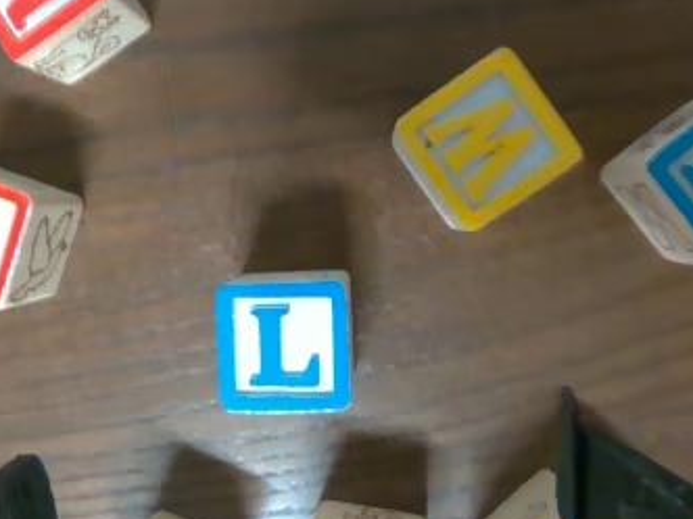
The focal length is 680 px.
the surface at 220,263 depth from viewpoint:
184 mm
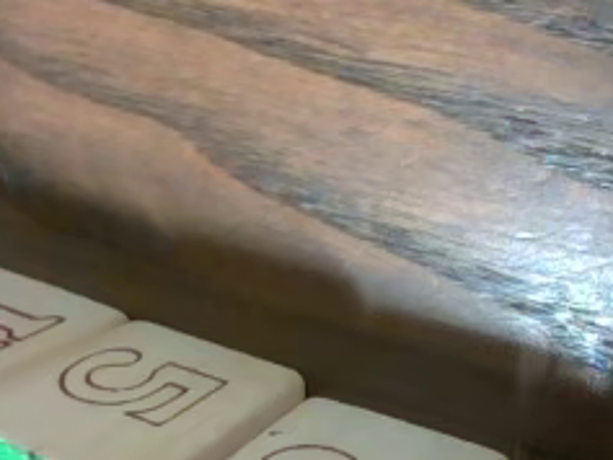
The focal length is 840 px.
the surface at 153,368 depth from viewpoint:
113 mm
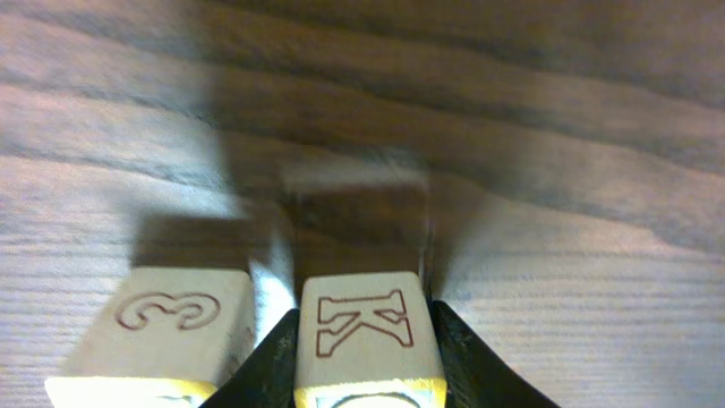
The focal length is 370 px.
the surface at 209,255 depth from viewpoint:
87 mm
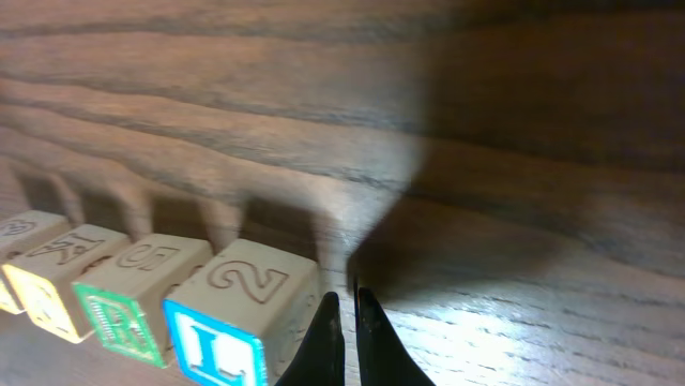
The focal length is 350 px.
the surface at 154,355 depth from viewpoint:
103 mm
